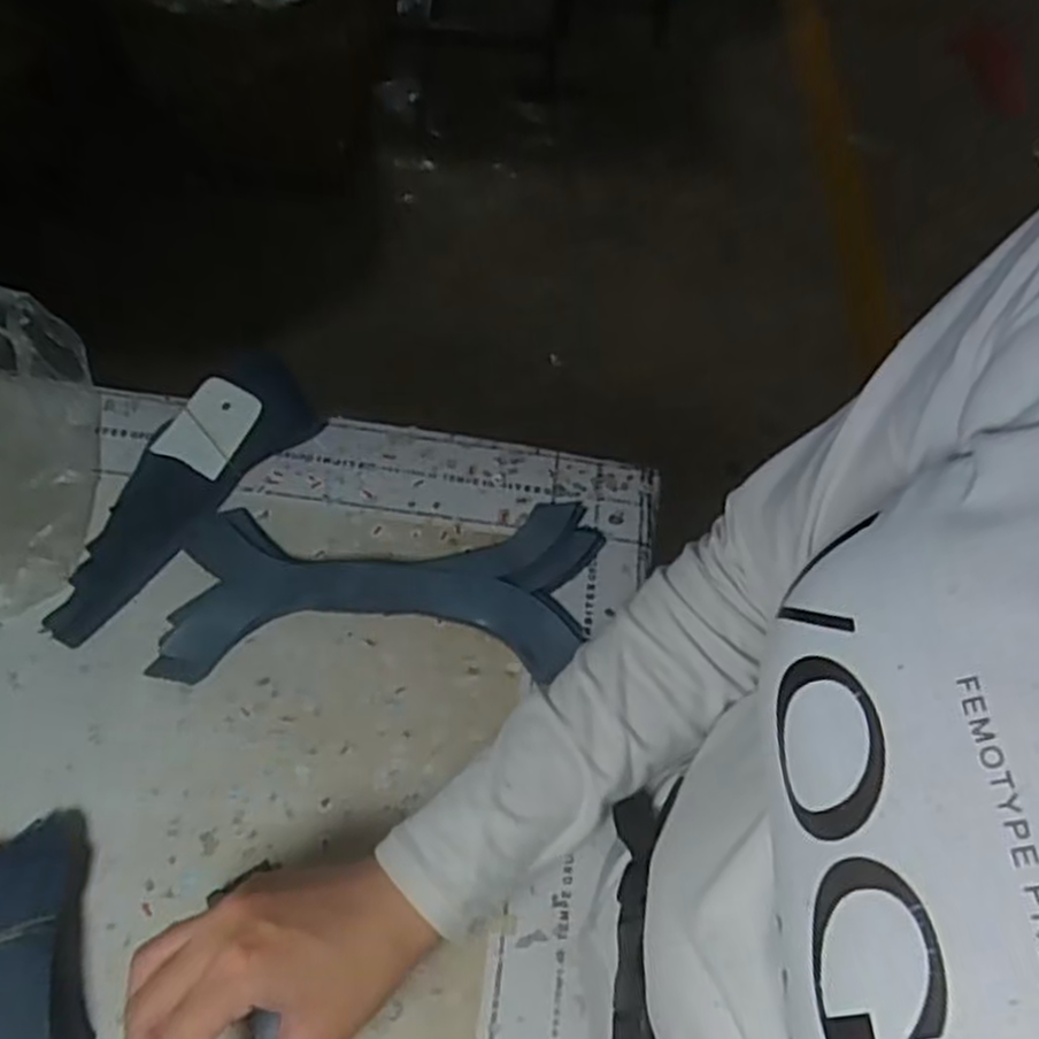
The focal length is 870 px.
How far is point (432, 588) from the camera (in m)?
0.531
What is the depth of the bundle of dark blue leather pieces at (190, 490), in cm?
55.8
